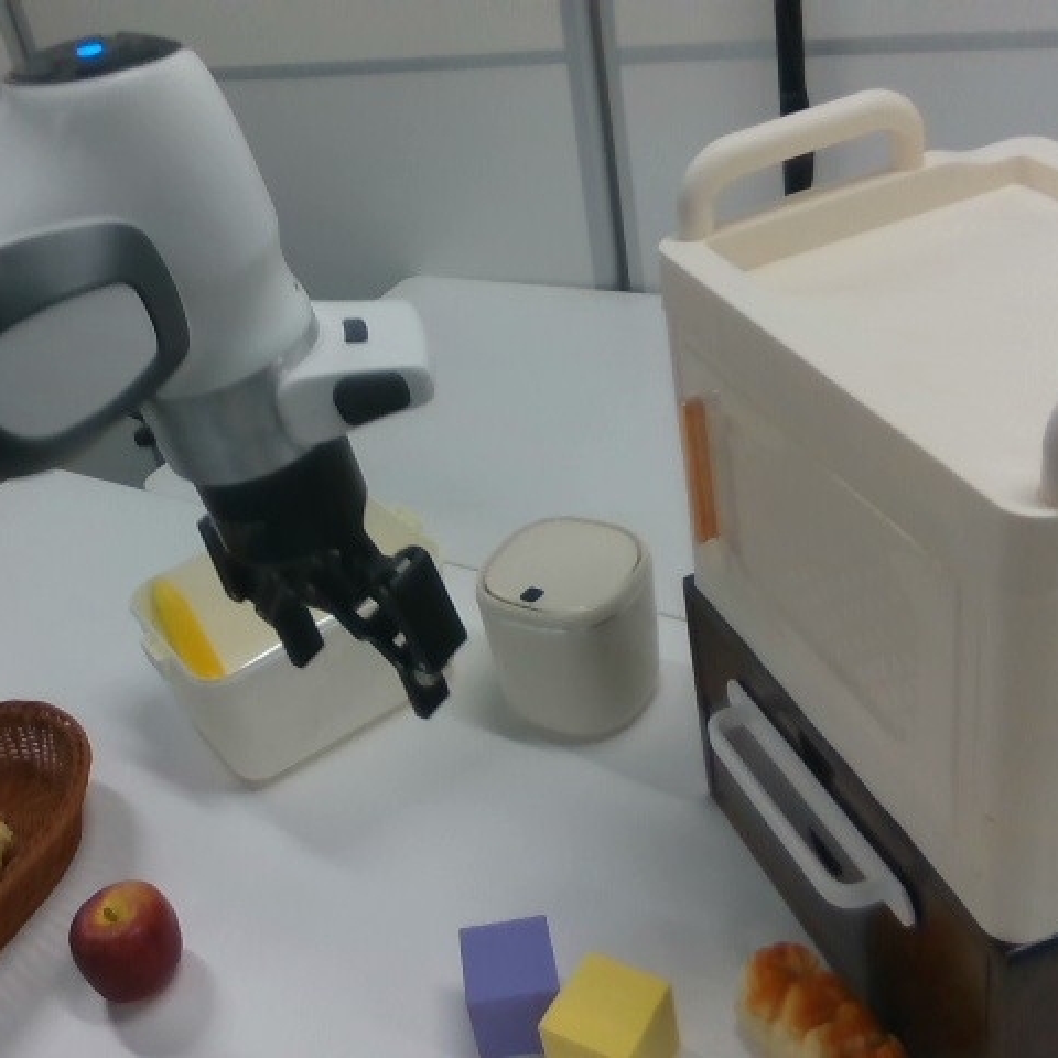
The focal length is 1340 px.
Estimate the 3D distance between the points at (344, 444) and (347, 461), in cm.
0.8
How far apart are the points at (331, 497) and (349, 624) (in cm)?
7.3
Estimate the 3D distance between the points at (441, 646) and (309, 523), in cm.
9.0
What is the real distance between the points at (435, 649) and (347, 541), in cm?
6.7
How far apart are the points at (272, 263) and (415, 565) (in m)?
0.155
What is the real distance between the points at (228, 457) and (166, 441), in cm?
3.1
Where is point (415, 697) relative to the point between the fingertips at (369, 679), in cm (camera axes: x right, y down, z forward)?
2.3, 0.4, -4.6
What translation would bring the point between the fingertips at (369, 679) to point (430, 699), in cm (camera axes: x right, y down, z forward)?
3.1, 0.5, -4.6
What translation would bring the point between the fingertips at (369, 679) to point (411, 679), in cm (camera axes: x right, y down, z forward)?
2.1, -0.6, -5.4
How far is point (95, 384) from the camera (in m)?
0.498
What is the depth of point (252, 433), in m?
0.566
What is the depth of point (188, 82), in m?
0.502
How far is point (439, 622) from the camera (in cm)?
64.1
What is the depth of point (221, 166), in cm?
51.4
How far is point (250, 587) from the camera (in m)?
0.720
